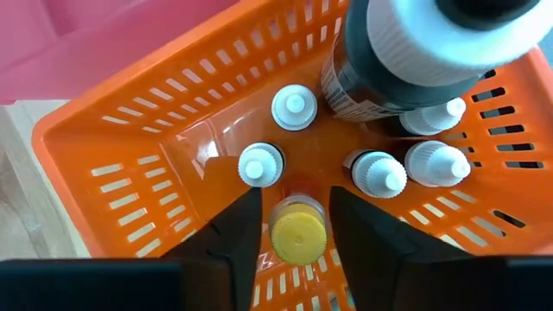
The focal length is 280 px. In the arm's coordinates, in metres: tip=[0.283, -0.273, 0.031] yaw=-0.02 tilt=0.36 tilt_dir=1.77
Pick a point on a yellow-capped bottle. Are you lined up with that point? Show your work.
Yellow-capped bottle: pixel (297, 238)
Going straight down, the gripper lands at: (302, 201)
Offset right in the image ~ -0.001 m
Offset up in the image ~ -0.004 m
Image right, in the arm's axes = (cos(yaw), sin(yaw)) = (cos(-0.02), sin(-0.02)) = (1.000, -0.020)
Image up, in the arm's axes = (-sin(yaw), cos(yaw)) = (0.020, 1.000)
Move = offset right * image right + offset up * image up = -0.001 * (1.000, -0.020) + (-0.004) * (0.020, 1.000) = (-0.001, -0.004) m
Target = tip + move = (0.283, -0.273) + (-0.001, -0.004) = (0.282, -0.277) m
Distance to move = sqrt((-0.001)**2 + (-0.004)**2) = 0.004 m
Lined up (within 0.02 m)? 0.004 < 0.02, so yes
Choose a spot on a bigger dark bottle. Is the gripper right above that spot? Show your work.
Bigger dark bottle: pixel (406, 52)
Going straight down, the gripper lands at: (302, 201)
Offset right in the image ~ 0.019 m
Offset up in the image ~ 0.038 m
Image right, in the arm's axes = (cos(yaw), sin(yaw)) = (cos(-0.02), sin(-0.02)) = (1.000, -0.020)
Image up, in the arm's axes = (-sin(yaw), cos(yaw)) = (0.020, 1.000)
Move = offset right * image right + offset up * image up = 0.019 * (1.000, -0.020) + 0.038 * (0.020, 1.000) = (0.020, 0.038) m
Target = tip + move = (0.283, -0.273) + (0.020, 0.038) = (0.303, -0.235) m
Distance to move = sqrt(0.020**2 + 0.038**2) = 0.043 m
Lined up (within 0.02 m)? 0.043 >= 0.02, so no
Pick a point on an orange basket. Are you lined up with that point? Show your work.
Orange basket: pixel (130, 130)
Going straight down, the gripper lands at: (302, 201)
Offset right in the image ~ -0.074 m
Offset up in the image ~ 0.030 m
Image right, in the arm's axes = (cos(yaw), sin(yaw)) = (cos(-0.02), sin(-0.02)) = (1.000, -0.020)
Image up, in the arm's axes = (-sin(yaw), cos(yaw)) = (0.020, 1.000)
Move = offset right * image right + offset up * image up = -0.074 * (1.000, -0.020) + 0.030 * (0.020, 1.000) = (-0.073, 0.031) m
Target = tip + move = (0.283, -0.273) + (-0.073, 0.031) = (0.210, -0.242) m
Distance to move = sqrt((-0.073)**2 + 0.031**2) = 0.079 m
Lined up (within 0.02 m)? 0.079 >= 0.02, so no
